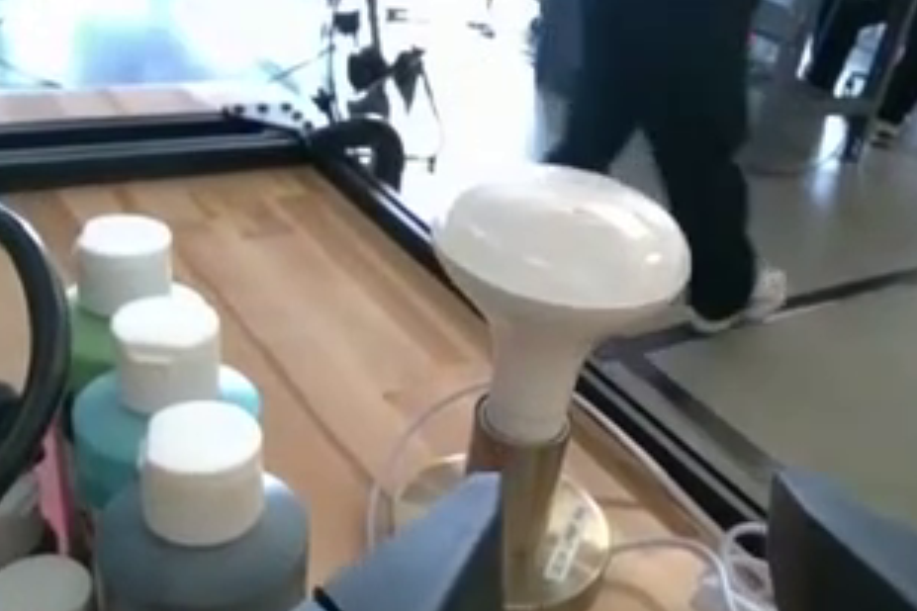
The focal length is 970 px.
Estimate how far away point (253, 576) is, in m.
0.225
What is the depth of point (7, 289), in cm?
53.8
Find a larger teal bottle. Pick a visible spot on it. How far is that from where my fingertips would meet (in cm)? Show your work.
Where the fingertips would meet: at (661, 522), depth ≈ 10.9 cm
Larger teal bottle: at (167, 330), depth ≈ 25.0 cm
Ahead = object depth - fingertip depth = 25.0 - 10.9 = 14.1 cm
Right of the fingertips ≈ -11.4 cm
Down from the fingertips ≈ -2.5 cm
Total distance = √(ahead² + right² + down²) = √(14.1² + (-11.4)² + (-2.5)²) = 18.3 cm
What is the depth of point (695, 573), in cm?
45.0
